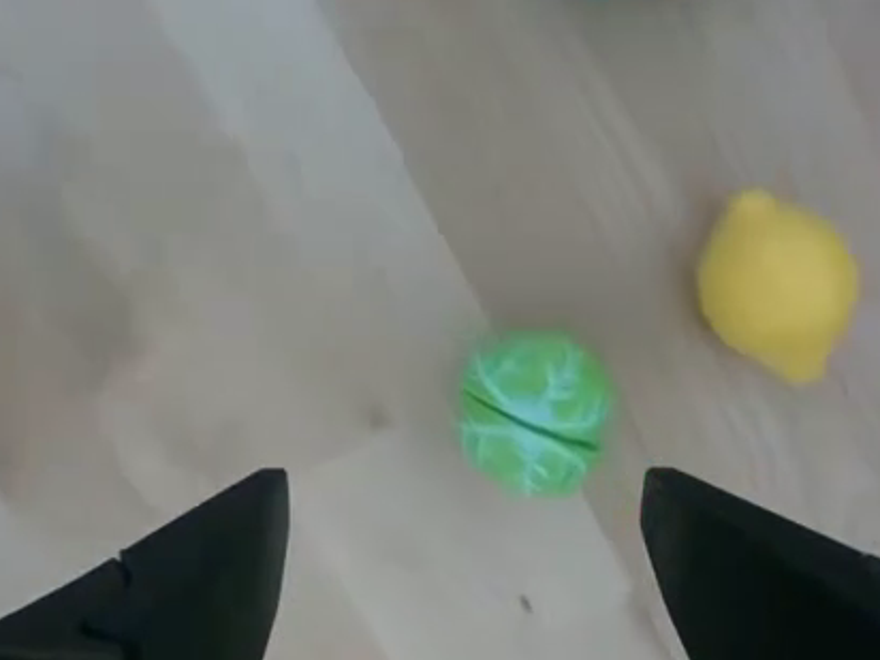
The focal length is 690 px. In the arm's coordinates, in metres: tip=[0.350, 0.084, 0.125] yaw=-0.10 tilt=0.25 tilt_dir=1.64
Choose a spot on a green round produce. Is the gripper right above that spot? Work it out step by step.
Green round produce: at (535, 385)
Spot straight below the gripper: (458, 414)
Error right in the image ≈ 0.022 m
Error up in the image ≈ 0.009 m
Image right, in the arm's axes = (cos(yaw), sin(yaw)) = (cos(-0.10), sin(-0.10)) = (0.995, -0.100)
Image up, in the arm's axes = (-sin(yaw), cos(yaw)) = (0.100, 0.995)
Move = error right × image right + error up × image up = 0.022 × (0.995, -0.100) + 0.009 × (0.100, 0.995) = (0.023, 0.007) m
New position = tip + move = (0.350, 0.084) + (0.023, 0.007) = (0.373, 0.091) m
Length of the move = √(0.023² + 0.007²) = 0.024 m
Lined up (within 0.02 m)? 0.024 ≥ 0.02, so no
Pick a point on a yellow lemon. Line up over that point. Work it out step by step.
Yellow lemon: at (776, 268)
Spot straight below the gripper: (458, 414)
Error right in the image ≈ 0.091 m
Error up in the image ≈ 0.043 m
Image right, in the arm's axes = (cos(yaw), sin(yaw)) = (cos(-0.10), sin(-0.10)) = (0.995, -0.100)
Image up, in the arm's axes = (-sin(yaw), cos(yaw)) = (0.100, 0.995)
Move = error right × image right + error up × image up = 0.091 × (0.995, -0.100) + 0.043 × (0.100, 0.995) = (0.095, 0.034) m
New position = tip + move = (0.350, 0.084) + (0.095, 0.034) = (0.445, 0.118) m
Length of the move = √(0.095² + 0.034²) = 0.101 m
Lined up before the move (within 0.02 m)? 0.101 ≥ 0.02, so no
